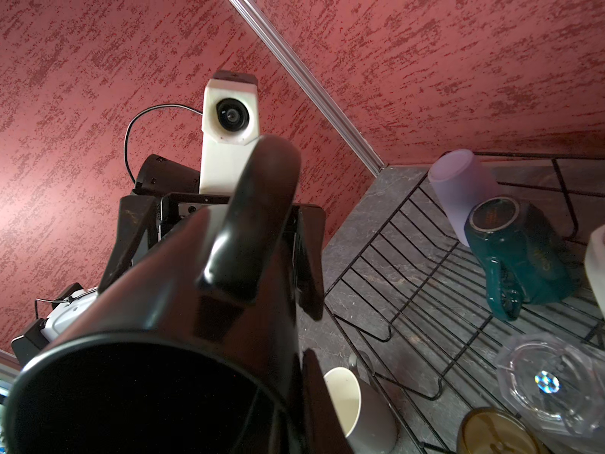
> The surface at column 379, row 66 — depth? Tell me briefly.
The depth of the surface at column 379, row 66 is 539 mm.
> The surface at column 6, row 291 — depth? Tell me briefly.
The depth of the surface at column 6, row 291 is 570 mm.
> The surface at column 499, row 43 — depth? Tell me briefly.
The depth of the surface at column 499, row 43 is 369 mm.
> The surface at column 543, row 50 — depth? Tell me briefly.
The depth of the surface at column 543, row 50 is 345 mm.
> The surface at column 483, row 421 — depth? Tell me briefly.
The depth of the surface at column 483, row 421 is 214 mm.
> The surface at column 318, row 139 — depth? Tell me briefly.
The depth of the surface at column 318, row 139 is 794 mm.
